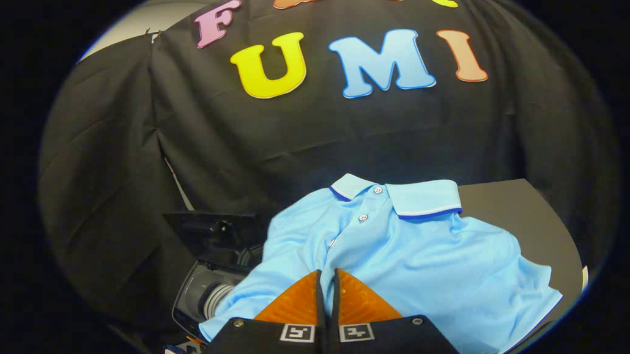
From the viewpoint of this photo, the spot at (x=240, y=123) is 79.6 centimetres away.
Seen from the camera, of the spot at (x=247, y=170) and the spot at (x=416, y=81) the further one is the spot at (x=247, y=170).
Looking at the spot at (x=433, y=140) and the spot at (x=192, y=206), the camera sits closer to the spot at (x=433, y=140).
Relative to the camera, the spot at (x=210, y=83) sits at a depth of 70.5 centimetres.
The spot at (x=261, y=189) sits 91.7 centimetres from the camera.
